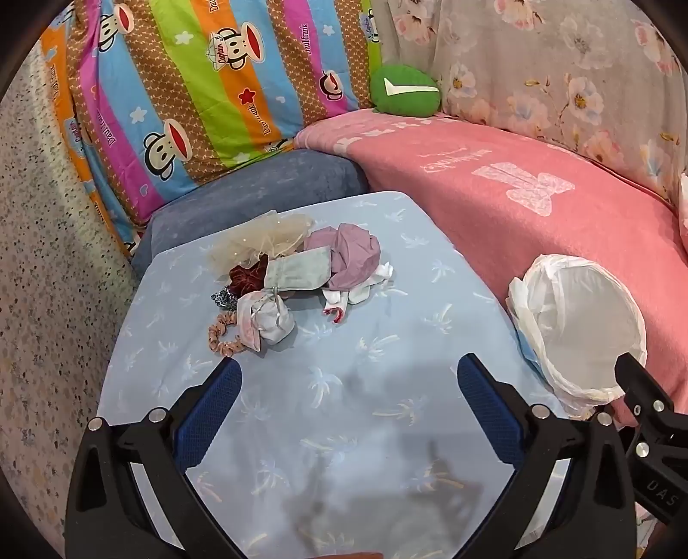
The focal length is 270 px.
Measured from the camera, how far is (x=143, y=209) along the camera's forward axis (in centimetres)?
74.8

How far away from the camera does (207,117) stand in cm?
72.0

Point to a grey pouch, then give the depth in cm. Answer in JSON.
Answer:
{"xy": [297, 271], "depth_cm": 36.0}

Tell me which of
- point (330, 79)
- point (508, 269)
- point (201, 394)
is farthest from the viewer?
point (330, 79)

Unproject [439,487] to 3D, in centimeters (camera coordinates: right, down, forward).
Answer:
(8.5, 19.6, 18.3)

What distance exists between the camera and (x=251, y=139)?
2.921 ft

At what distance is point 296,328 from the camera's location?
13.69 inches

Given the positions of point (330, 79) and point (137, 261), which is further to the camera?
point (330, 79)

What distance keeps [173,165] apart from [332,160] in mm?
594

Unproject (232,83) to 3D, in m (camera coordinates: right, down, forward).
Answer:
(-0.429, -0.721, 0.692)

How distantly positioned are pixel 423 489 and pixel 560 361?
0.436 m

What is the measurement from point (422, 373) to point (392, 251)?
8.75 inches

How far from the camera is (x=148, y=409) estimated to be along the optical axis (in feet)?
0.864

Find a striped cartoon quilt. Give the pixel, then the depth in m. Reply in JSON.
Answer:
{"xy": [194, 99], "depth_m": 0.642}

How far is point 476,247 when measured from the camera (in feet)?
1.743

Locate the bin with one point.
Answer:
[581,327]

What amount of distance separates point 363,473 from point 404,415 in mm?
75

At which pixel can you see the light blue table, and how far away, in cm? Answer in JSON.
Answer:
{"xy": [344, 413], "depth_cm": 25.6}

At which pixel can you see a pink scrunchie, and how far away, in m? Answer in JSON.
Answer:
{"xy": [224, 340], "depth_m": 0.346}

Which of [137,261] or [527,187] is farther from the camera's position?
[137,261]

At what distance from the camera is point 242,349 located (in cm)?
32.9

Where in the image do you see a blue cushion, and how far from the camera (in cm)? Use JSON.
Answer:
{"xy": [267, 189], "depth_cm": 74.7}

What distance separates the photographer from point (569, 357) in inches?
15.36
